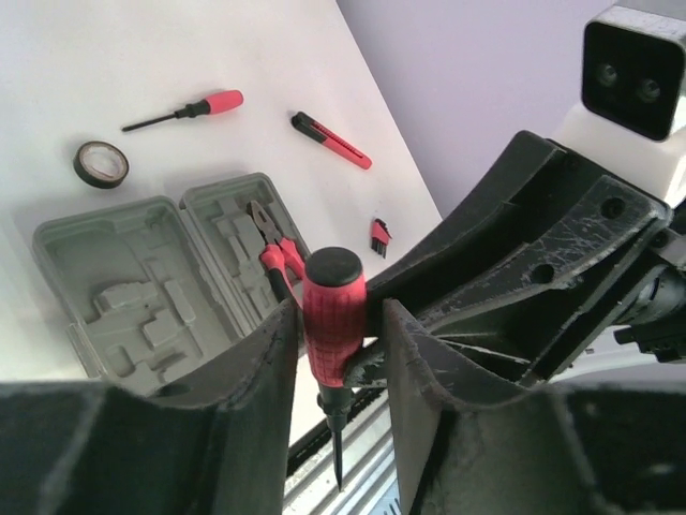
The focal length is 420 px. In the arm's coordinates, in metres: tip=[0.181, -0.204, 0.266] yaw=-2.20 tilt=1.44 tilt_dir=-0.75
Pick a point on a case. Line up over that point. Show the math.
Case: at (161, 283)
Spot straight below the gripper: (339, 310)
Offset right in the picture ≈ 0.012 m, after correcting for the viewing angle (in raw pixels, the point is left of the landing spot)
Offset up in the picture ≈ 0.105 m
Picture right, in the arm's axes = (cos(yaw), sin(yaw)) = (cos(-2.20), sin(-2.20)) = (-0.589, -0.808)
Picture up, in the arm's axes = (-sin(yaw), cos(yaw)) = (0.808, -0.589)
Move = offset right · picture right + offset up · picture up = 0.012 · (-0.589, -0.808) + 0.105 · (0.808, -0.589) = (0.078, -0.072) m
Goal = tip + move = (0.181, -0.204) + (0.078, -0.072) = (0.259, -0.276) m
Distance to move = √(0.078² + (-0.072)²) = 0.106 m
Lined up already (within 0.02 m)? 0.106 ≥ 0.02, so no
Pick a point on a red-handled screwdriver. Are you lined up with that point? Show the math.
Red-handled screwdriver: at (334, 287)
Spot straight below the gripper: (339, 310)
Offset right in the picture ≈ -0.018 m
Offset up in the picture ≈ -0.003 m
Picture right, in the arm's axes = (cos(yaw), sin(yaw)) = (cos(-2.20), sin(-2.20)) = (-0.589, -0.808)
Picture up, in the arm's axes = (-sin(yaw), cos(yaw)) = (0.808, -0.589)
Move = offset right · picture right + offset up · picture up = -0.018 · (-0.589, -0.808) + (-0.003) · (0.808, -0.589) = (0.008, 0.016) m
Goal = tip + move = (0.181, -0.204) + (0.008, 0.016) = (0.189, -0.188) m
Distance to move = √(0.008² + 0.016²) = 0.018 m
Lined up (within 0.02 m)? 0.018 < 0.02, so yes
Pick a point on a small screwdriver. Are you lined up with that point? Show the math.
Small screwdriver: at (220, 102)
Spot straight below the gripper: (339, 310)
Offset right in the picture ≈ 0.025 m, after correcting for the viewing angle (in raw pixels, the point is left of the landing spot)
Offset up in the picture ≈ 0.341 m
Picture right, in the arm's axes = (cos(yaw), sin(yaw)) = (cos(-2.20), sin(-2.20)) = (-0.589, -0.808)
Picture up, in the arm's axes = (-sin(yaw), cos(yaw)) = (0.808, -0.589)
Move = offset right · picture right + offset up · picture up = 0.025 · (-0.589, -0.808) + 0.341 · (0.808, -0.589) = (0.261, -0.221) m
Goal = tip + move = (0.181, -0.204) + (0.261, -0.221) = (0.442, -0.425) m
Distance to move = √(0.261² + (-0.221)²) = 0.342 m
Lined up (within 0.02 m)? 0.342 ≥ 0.02, so no
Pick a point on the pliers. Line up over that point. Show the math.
Pliers: at (280, 254)
Spot straight below the gripper: (339, 310)
Offset right in the picture ≈ 0.123 m, after correcting for the viewing angle (in raw pixels, the point is left of the landing spot)
Offset up in the picture ≈ 0.172 m
Picture right, in the arm's axes = (cos(yaw), sin(yaw)) = (cos(-2.20), sin(-2.20)) = (-0.589, -0.808)
Picture up, in the arm's axes = (-sin(yaw), cos(yaw)) = (0.808, -0.589)
Move = offset right · picture right + offset up · picture up = 0.123 · (-0.589, -0.808) + 0.172 · (0.808, -0.589) = (0.067, -0.201) m
Goal = tip + move = (0.181, -0.204) + (0.067, -0.201) = (0.248, -0.405) m
Distance to move = √(0.067² + (-0.201)²) = 0.212 m
Lined up already (within 0.02 m)? 0.212 ≥ 0.02, so no
